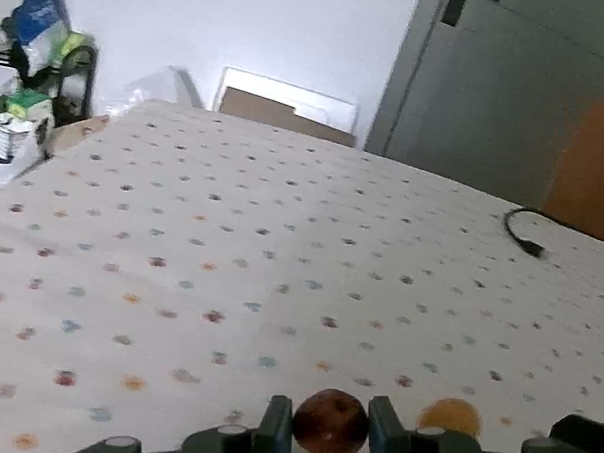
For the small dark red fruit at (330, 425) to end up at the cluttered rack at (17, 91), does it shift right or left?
Left.
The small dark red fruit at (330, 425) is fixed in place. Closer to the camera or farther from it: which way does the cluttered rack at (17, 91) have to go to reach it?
Closer.
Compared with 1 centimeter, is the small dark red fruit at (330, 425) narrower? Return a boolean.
False
